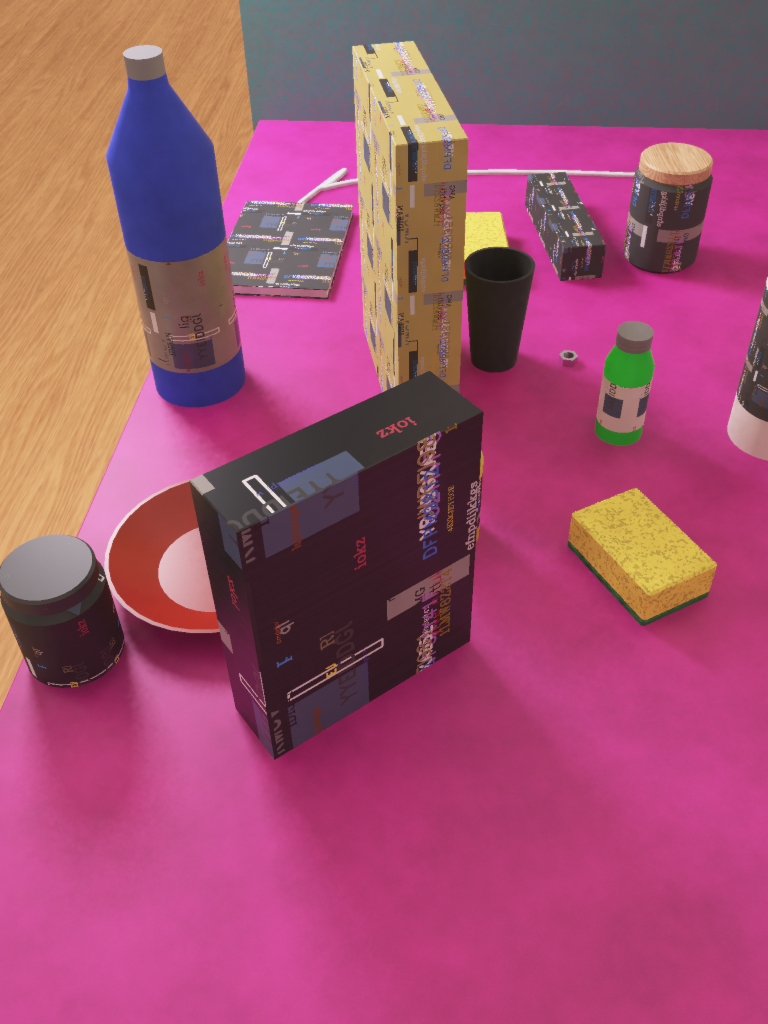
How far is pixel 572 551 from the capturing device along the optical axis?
0.823 metres

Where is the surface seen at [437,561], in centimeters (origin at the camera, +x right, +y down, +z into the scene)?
(3.5, 3.2, 67.2)

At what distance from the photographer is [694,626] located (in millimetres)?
765

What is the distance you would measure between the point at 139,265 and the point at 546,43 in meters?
0.746

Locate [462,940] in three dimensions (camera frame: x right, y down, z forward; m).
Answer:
(0.046, 0.251, 0.598)

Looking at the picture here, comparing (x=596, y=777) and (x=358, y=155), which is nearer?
(x=596, y=777)

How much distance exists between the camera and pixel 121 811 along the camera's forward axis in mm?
664

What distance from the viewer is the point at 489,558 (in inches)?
32.31

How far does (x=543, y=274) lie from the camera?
113.2 centimetres

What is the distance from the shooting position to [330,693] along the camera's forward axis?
684mm

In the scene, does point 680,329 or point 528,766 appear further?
point 680,329

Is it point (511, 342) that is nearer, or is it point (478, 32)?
point (511, 342)

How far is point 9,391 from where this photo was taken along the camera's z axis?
8.068 ft

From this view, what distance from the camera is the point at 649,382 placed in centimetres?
87.9

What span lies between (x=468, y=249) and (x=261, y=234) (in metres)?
0.247

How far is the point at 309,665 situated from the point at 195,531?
0.776 ft

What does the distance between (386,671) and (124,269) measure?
2403 millimetres

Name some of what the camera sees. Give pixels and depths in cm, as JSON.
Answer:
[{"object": "bottle", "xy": [626, 385], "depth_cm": 87.3}]
